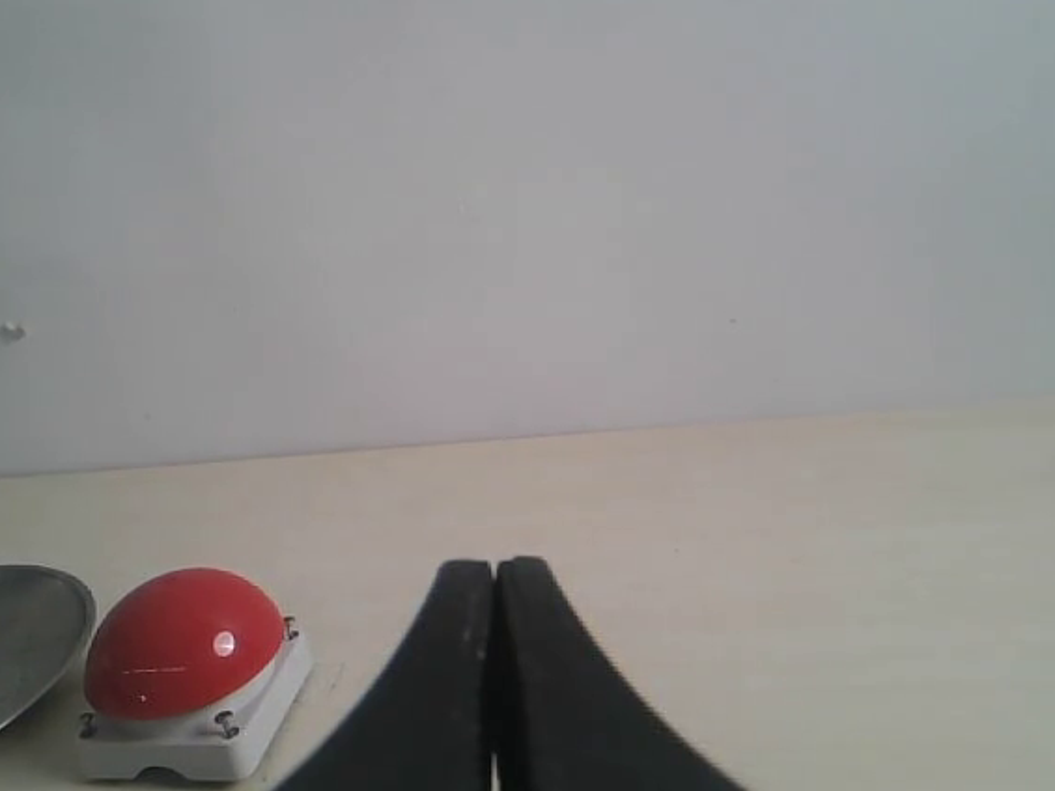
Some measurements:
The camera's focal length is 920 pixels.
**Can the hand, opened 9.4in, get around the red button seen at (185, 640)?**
Yes.

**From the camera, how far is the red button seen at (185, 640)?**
It's 41cm away.

